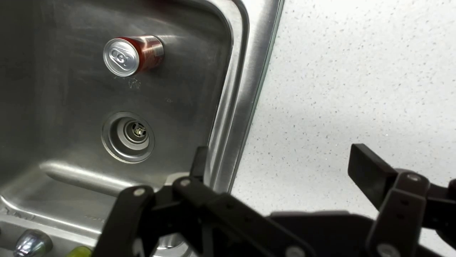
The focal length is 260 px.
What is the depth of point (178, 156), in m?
0.53
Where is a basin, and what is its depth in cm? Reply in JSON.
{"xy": [68, 167], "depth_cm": 54.8}
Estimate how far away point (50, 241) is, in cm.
46.1
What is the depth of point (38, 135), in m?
0.52
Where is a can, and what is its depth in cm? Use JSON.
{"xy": [133, 54], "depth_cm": 37.0}
